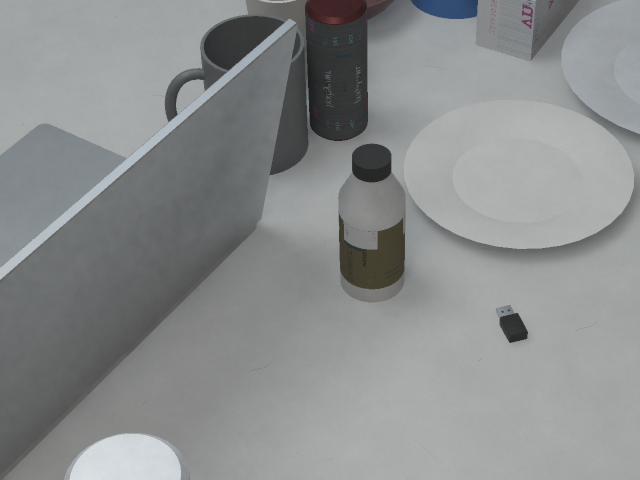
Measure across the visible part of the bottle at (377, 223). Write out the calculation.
Physical size ≈ 5.0 cm
Edge pixels: (339, 223), (404, 223)
Size in the image = 404 - 339 = 65 px
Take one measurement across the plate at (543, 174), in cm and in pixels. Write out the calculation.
Physical size ≈ 19.6 cm
Edge pixels: (404, 174), (633, 174)
Size in the image = 633 - 404 = 229 px
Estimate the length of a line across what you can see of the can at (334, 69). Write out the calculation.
Physical size ≈ 5.1 cm
Edge pixels: (308, 70), (367, 69)
Size in the image = √((367 - 308)² + (70 - 69)²) = 59 px
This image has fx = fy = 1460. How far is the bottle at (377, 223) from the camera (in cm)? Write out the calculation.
Depth = focal length · physical size / size in the image = 1460 · 5.0 / 65 = 112.3 cm
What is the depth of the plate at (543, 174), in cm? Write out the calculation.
Depth = focal length · physical size / size in the image = 1460 · 19.6 / 229 = 125.0 cm
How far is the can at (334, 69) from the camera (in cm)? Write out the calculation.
Depth = focal length · physical size / size in the image = 1460 · 5.1 / 59 = 126.2 cm
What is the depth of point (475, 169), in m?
1.280
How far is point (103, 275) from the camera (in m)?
1.009
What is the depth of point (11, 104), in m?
1.373
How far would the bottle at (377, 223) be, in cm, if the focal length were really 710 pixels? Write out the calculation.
Depth = focal length · physical size / size in the image = 710 · 5.0 / 65 = 54.6 cm
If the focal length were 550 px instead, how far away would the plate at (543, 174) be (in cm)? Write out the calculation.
Depth = focal length · physical size / size in the image = 550 · 19.6 / 229 = 47.1 cm
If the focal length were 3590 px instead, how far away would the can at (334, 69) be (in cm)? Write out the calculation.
Depth = focal length · physical size / size in the image = 3590 · 5.1 / 59 = 310.3 cm
